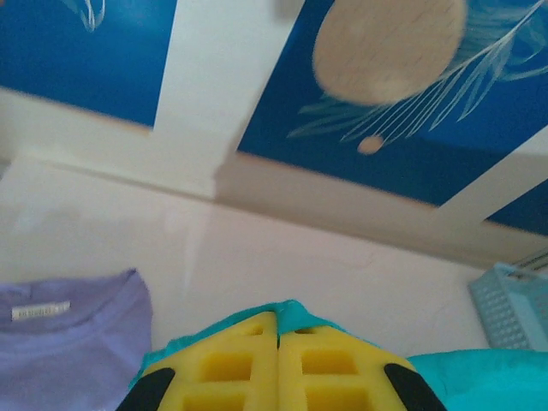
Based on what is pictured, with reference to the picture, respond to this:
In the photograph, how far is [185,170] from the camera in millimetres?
546

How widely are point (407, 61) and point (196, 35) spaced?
252 millimetres

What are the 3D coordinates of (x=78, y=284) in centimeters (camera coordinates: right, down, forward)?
(-24.0, 9.7, 40.8)

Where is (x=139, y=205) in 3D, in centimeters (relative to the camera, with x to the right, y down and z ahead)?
(-21.8, 0.1, 54.4)

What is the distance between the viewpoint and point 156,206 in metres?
0.555

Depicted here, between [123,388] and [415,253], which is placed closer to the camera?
[123,388]

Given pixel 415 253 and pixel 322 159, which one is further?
pixel 415 253

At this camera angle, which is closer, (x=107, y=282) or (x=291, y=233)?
(x=107, y=282)

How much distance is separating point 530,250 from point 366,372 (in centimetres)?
97.0

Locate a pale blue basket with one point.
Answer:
[514,300]

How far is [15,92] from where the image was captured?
1.388 ft

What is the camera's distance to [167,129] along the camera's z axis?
1.571 feet

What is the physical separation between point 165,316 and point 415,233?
0.533 metres

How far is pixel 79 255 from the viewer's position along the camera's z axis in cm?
46.2

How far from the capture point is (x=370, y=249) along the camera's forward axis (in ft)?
2.285

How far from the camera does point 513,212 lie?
0.679 metres

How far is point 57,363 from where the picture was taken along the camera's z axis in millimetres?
354
